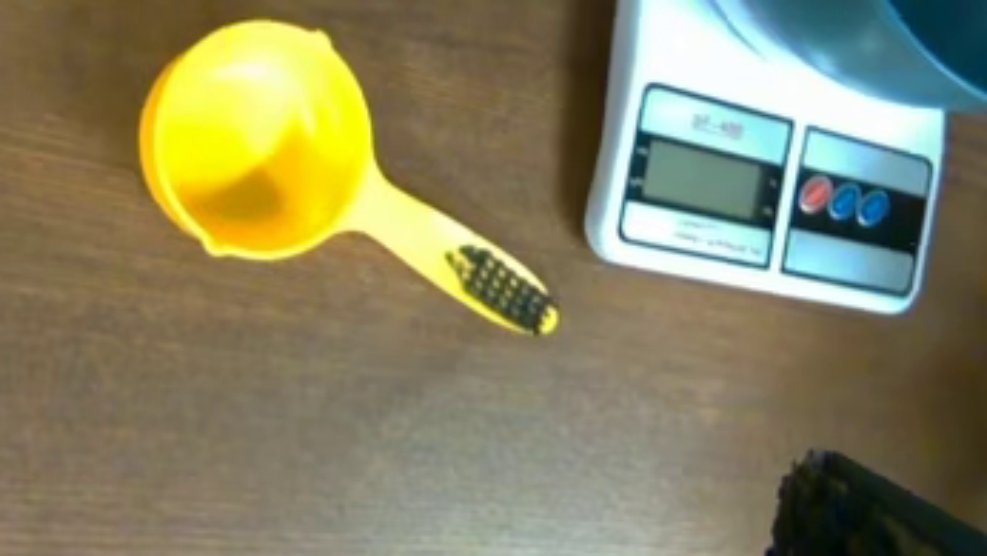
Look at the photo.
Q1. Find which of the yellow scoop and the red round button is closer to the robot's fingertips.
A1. the yellow scoop

